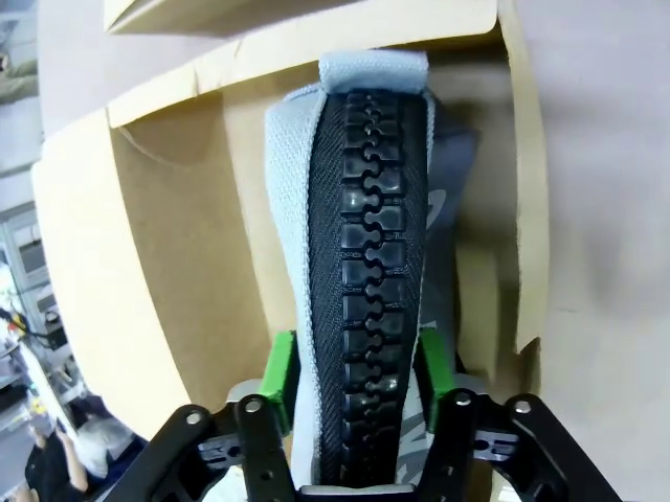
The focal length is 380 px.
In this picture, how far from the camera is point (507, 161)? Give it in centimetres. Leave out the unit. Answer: 16.3
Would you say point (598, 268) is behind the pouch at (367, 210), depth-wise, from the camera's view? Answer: yep
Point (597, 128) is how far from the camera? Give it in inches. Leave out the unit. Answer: 5.4
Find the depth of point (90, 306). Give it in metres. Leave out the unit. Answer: 0.250
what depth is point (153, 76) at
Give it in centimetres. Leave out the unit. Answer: 25.3
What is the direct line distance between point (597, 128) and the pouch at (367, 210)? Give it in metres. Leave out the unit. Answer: 0.130
